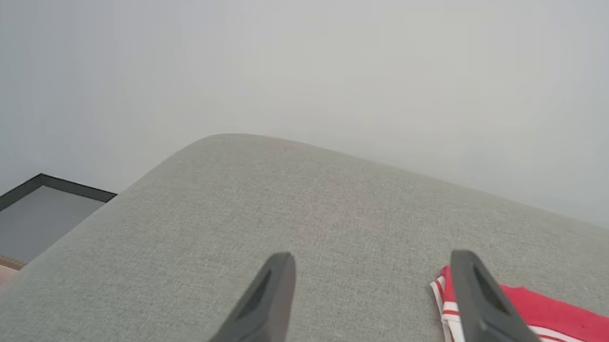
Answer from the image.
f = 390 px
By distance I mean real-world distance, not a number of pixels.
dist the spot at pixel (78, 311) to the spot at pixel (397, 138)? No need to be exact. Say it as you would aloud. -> fifty-four centimetres
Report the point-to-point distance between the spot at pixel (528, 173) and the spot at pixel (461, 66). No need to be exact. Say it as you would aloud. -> twenty-four centimetres
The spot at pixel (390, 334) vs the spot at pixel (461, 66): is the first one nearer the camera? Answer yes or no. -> yes
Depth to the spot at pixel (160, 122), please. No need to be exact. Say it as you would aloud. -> eighty-one centimetres
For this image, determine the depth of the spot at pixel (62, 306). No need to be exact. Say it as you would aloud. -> twenty-nine centimetres
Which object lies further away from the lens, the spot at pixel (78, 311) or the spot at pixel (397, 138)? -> the spot at pixel (397, 138)
